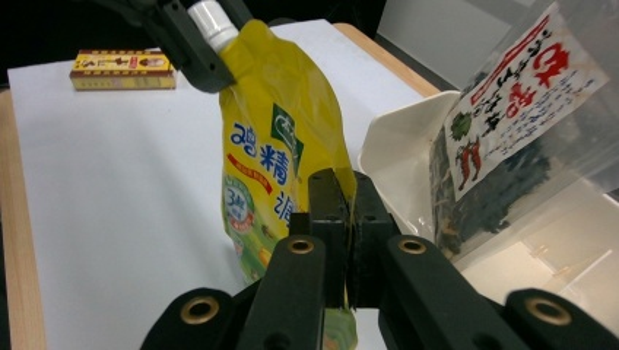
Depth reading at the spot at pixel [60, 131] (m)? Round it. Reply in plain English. About 0.36 m from the camera.
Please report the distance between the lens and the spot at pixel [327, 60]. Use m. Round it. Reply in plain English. The depth is 0.52 m.
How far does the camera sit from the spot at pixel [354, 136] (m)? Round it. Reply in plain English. About 0.41 m.
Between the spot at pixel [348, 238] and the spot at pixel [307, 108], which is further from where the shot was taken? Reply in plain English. It would be the spot at pixel [307, 108].
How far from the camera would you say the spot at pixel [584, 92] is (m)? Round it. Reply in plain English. It's roughly 0.17 m from the lens.
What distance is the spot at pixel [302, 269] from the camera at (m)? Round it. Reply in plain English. That's 0.06 m.
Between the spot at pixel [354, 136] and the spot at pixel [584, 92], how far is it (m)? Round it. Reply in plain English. Somewhere around 0.26 m.
